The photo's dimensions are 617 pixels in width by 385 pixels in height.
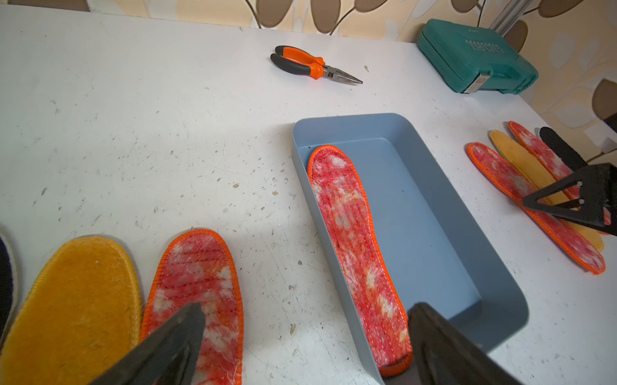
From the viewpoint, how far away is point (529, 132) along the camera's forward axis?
46.2 centimetres

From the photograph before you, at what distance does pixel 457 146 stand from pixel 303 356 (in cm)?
39.8

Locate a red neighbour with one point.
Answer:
(196, 283)

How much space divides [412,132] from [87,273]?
38.6cm

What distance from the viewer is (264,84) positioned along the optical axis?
342 mm

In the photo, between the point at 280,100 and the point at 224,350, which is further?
the point at 280,100

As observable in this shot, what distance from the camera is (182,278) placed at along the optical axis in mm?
186

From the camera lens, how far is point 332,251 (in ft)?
0.680

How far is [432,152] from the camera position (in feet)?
1.191

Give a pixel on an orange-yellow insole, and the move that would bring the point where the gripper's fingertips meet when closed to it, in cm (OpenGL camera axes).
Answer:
[73, 306], offset (-17.7, -3.2, -6.7)

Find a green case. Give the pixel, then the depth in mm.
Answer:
(474, 57), 462 mm

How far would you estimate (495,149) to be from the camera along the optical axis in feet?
1.351

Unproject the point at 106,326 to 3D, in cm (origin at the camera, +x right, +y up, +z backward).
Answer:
(-15.1, -9.5, -16.1)

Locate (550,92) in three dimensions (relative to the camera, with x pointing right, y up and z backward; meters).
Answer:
(0.634, 0.241, -0.559)

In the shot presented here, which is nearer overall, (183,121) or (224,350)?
(224,350)

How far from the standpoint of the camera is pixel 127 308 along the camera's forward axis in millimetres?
169

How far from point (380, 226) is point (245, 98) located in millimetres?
254

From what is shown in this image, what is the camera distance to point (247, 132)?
0.287m

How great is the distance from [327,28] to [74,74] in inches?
18.14

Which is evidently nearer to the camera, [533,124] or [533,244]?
[533,244]
